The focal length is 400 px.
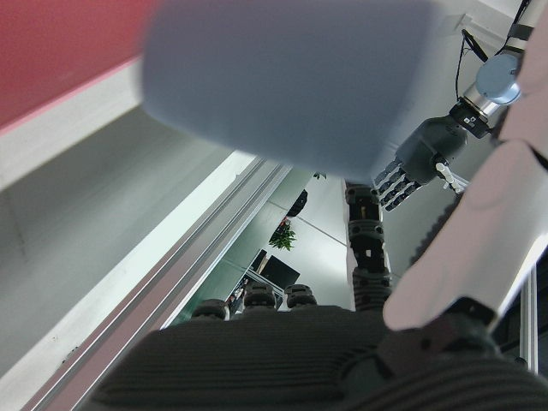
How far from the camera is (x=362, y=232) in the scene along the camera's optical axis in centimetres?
16.5

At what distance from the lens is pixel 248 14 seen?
0.14 metres

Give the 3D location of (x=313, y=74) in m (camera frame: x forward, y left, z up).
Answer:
(0.144, -0.014, 0.048)

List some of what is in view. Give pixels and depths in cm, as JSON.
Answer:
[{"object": "cup", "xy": [291, 77], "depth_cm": 14.7}]

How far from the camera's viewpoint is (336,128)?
5.98 inches

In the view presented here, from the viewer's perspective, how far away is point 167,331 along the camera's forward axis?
3.57 inches

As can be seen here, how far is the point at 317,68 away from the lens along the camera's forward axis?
14.2 centimetres

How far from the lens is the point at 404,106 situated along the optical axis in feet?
0.48

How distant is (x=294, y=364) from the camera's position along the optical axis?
0.08m

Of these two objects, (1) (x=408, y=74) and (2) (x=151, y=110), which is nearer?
(1) (x=408, y=74)

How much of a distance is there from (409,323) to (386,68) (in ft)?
0.32

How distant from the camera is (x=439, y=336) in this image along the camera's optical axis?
0.222 feet

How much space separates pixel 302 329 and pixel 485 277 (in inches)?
1.54

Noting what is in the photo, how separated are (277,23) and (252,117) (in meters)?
0.04

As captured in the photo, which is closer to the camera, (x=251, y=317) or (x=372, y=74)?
(x=251, y=317)

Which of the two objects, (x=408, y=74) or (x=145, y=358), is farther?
(x=408, y=74)

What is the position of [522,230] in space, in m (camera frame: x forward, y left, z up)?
(0.070, -0.044, -0.004)

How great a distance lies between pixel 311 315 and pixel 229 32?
0.11 m
